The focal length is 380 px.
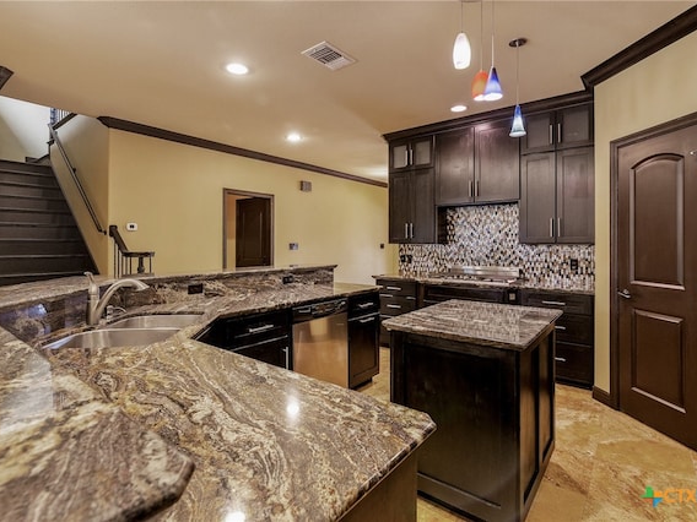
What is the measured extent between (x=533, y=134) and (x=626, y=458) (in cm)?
302

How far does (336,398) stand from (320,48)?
8.43ft

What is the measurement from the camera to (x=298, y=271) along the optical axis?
3763 millimetres

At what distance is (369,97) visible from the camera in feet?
12.1

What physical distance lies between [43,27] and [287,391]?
3023 millimetres

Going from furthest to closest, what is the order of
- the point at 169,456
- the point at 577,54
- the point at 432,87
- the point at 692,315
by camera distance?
the point at 432,87, the point at 577,54, the point at 692,315, the point at 169,456

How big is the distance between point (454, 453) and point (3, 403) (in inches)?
70.4

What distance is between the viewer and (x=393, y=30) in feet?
8.29

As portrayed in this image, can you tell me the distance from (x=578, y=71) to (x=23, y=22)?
13.4 feet

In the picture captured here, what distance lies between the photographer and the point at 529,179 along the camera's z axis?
155 inches

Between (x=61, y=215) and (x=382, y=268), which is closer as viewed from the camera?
(x=61, y=215)

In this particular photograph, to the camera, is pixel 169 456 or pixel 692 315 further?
pixel 692 315

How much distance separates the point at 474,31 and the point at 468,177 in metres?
2.00

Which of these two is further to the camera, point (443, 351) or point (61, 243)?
point (61, 243)

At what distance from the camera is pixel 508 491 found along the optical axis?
1.68 m

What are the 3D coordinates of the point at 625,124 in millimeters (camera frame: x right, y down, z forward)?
(2183, -1077, 2945)

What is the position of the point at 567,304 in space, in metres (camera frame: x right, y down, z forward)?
(2.03, 0.40, 3.46)

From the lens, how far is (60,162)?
5.68 meters

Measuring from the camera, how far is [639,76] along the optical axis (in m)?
2.80

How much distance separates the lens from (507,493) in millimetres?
1685

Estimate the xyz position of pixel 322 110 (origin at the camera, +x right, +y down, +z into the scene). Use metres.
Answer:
(-0.28, -1.61, 4.05)

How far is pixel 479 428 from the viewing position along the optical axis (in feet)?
5.73

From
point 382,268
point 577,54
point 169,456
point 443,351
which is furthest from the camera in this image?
point 382,268
